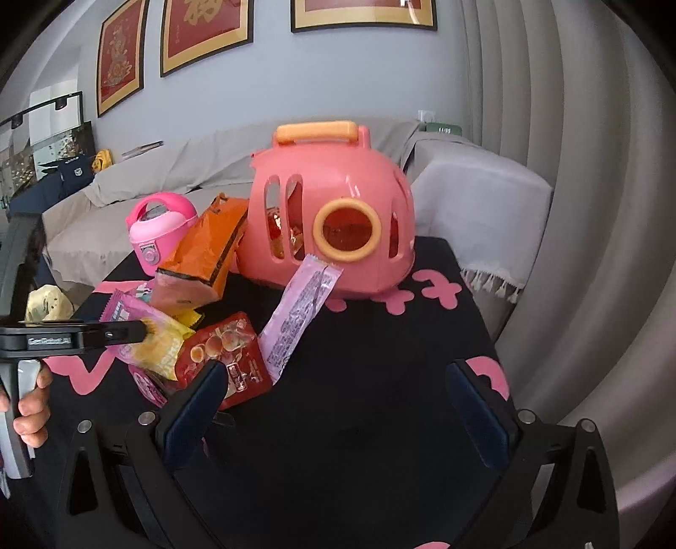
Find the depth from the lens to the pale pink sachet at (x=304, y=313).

Approximately 8.4 in.

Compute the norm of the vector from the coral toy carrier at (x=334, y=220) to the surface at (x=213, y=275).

I get 4.3 in.

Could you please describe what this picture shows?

A gripper's jaws reach over a black-covered table holding colourful snack packets, a coral-pink plastic carrier and a bright pink toy, with a covered sofa and framed pictures behind and a hand holding a device at the left.

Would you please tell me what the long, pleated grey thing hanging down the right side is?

A grey curtain.

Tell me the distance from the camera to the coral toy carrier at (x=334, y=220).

Close to 8.5 in.

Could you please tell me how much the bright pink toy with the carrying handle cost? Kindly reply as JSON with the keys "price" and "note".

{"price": null, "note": "The price can't be told from the photo."}

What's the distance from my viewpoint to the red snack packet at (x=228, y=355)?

I'd estimate 7.3 in.

